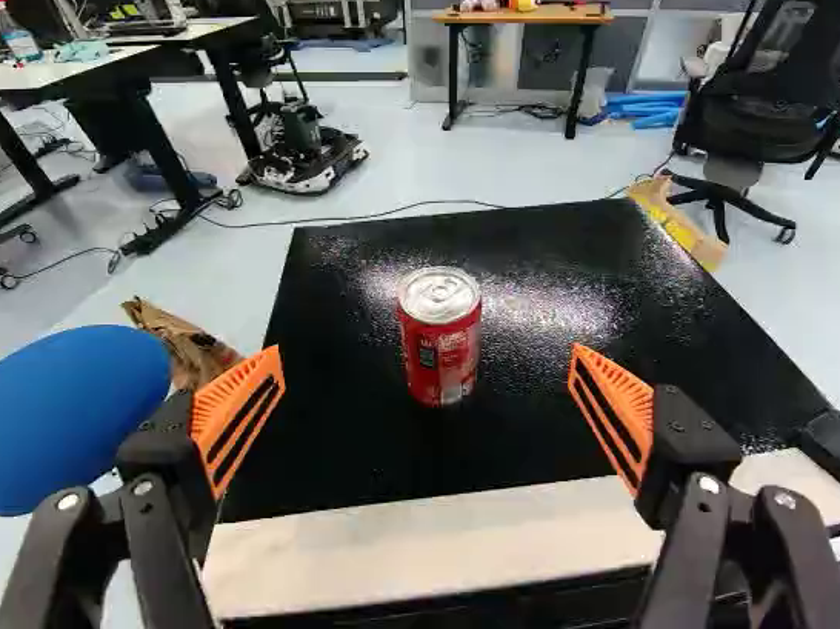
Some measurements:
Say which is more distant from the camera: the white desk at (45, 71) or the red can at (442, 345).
white desk
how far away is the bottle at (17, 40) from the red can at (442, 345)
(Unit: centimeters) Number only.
223
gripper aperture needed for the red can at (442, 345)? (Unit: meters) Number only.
0.05
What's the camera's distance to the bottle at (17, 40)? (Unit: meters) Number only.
1.40
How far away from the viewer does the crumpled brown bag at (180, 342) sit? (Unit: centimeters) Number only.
100
